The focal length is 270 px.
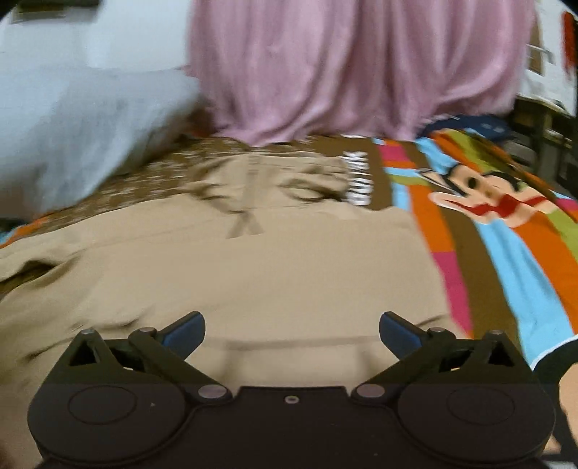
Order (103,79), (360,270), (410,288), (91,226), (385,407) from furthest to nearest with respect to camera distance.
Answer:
(103,79)
(91,226)
(360,270)
(410,288)
(385,407)

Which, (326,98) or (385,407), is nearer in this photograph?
(385,407)

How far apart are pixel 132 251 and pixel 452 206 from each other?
1.870 feet

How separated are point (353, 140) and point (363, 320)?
0.768 metres

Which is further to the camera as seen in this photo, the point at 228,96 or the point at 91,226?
the point at 228,96

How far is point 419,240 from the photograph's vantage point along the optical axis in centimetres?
32.6

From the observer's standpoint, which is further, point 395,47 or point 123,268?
point 395,47

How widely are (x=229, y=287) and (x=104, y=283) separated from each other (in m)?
0.176

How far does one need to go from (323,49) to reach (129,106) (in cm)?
73.0

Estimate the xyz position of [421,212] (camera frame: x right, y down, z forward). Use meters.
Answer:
(0.234, -0.064, 0.444)

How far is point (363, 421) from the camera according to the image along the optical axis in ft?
0.148

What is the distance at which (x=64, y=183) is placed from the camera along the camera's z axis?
531mm

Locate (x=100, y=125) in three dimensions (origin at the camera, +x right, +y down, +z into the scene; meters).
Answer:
(-0.574, -0.370, 0.596)

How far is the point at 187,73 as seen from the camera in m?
1.083

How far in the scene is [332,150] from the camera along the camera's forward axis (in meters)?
0.770

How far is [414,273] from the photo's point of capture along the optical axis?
28.1cm

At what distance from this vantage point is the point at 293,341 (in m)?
0.227

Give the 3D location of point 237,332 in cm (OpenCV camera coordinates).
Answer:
(-5.0, 7.8, 23.8)

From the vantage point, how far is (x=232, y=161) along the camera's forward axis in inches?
18.51

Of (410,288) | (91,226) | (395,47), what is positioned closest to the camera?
(410,288)

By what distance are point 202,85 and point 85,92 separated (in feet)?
2.148

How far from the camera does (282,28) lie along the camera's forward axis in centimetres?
77.7

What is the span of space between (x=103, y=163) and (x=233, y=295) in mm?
651
